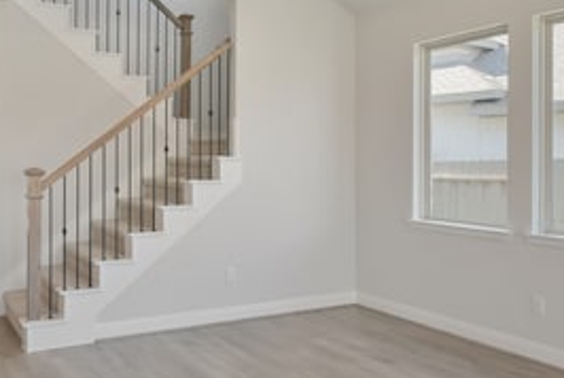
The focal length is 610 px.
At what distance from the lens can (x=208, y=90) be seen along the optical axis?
237 inches

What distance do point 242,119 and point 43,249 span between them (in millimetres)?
2027

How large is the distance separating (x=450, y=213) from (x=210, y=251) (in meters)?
1.91

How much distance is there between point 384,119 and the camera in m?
5.29

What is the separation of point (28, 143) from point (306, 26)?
8.39 feet

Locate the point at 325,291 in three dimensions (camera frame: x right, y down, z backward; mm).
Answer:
(355, 890, -5453)

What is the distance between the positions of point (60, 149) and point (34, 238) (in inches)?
46.2

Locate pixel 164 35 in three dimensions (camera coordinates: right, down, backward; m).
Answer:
(-1.30, -1.69, -6.52)

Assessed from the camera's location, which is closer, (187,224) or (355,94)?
(187,224)

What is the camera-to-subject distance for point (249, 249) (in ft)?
16.4

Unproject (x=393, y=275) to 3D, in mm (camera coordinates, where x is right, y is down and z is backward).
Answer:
(906, 709, -5267)

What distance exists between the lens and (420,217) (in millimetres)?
5151

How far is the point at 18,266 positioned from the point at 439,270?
342cm

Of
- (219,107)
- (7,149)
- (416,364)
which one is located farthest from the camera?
(219,107)

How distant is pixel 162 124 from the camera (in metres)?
5.77

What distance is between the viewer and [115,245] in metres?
4.77

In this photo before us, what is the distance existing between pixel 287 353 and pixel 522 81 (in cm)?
240

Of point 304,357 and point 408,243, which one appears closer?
point 304,357

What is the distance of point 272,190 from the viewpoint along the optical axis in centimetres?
509

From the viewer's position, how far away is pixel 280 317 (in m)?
5.07

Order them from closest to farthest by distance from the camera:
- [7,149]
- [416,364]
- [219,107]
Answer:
1. [416,364]
2. [7,149]
3. [219,107]

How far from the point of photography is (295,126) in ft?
17.0
